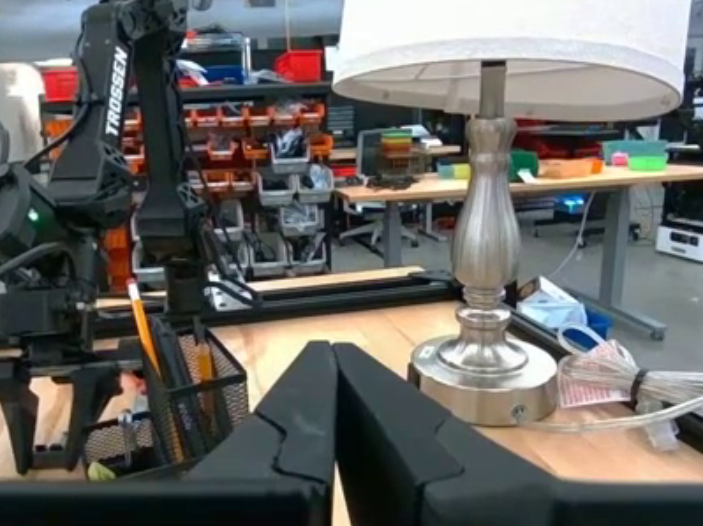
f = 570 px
**whether point (x=651, y=217) is farther from the viewer than point (x=596, y=273)
Answer yes or no.**
yes

**how far away is point (x=490, y=97) from the camera in this shot**
Its depth is about 48 centimetres.

**Say the depth of point (x=48, y=29).**
464 centimetres or so.

